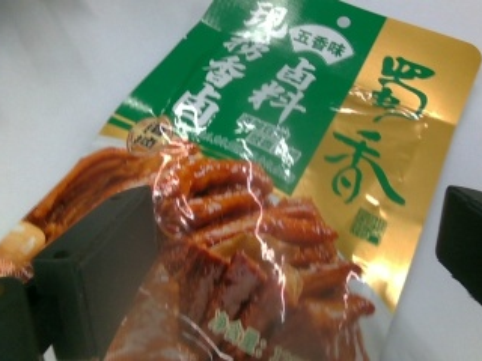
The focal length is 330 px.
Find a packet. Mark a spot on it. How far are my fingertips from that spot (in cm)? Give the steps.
Where the fingertips would meet: pixel (291, 199), depth ≈ 11.2 cm
Packet: pixel (283, 128), depth ≈ 16.4 cm
Forward = object depth - fingertip depth = 16.4 - 11.2 = 5.2 cm
Right of the fingertips ≈ 0.0 cm
Down from the fingertips ≈ -3.2 cm
Straight-line distance = sqrt(forward^2 + right^2 + down^2) = sqrt(5.2^2 + 0.0^2 + (-3.2)^2) = 6.1 cm
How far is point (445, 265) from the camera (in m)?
0.090
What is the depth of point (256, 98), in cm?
17.2
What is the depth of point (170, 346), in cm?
12.2
